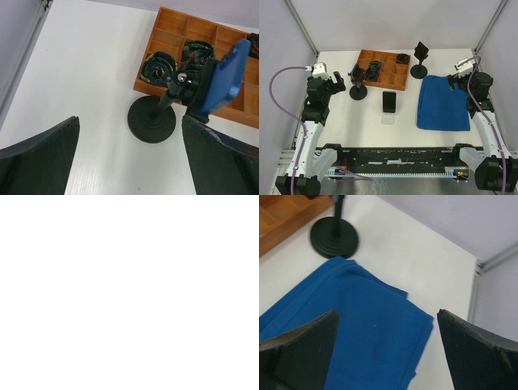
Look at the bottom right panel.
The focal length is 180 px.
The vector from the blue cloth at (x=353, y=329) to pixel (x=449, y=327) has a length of 22.4 centimetres.
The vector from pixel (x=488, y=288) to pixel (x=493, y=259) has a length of 9.8 centimetres.
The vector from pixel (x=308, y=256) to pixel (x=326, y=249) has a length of 4.0 centimetres.
